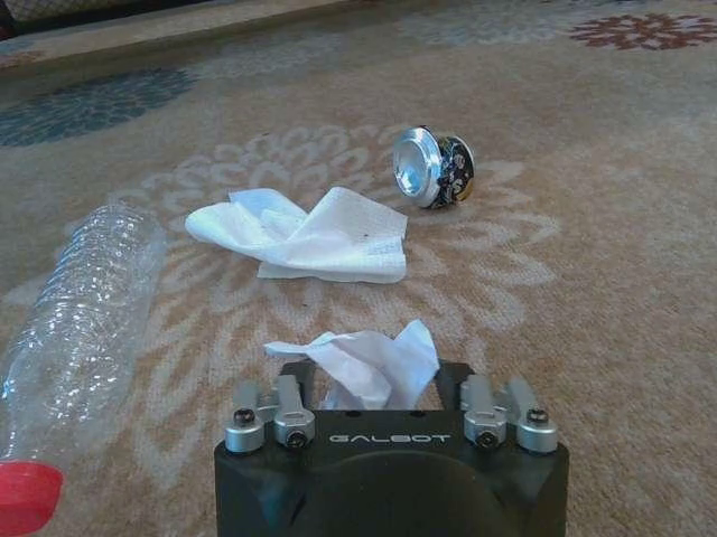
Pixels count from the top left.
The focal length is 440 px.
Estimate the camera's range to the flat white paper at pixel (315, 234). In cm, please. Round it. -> 33 centimeters.
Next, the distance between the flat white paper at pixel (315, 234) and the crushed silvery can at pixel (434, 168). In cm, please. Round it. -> 11 centimeters.
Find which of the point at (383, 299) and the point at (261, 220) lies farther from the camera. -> The point at (261, 220).
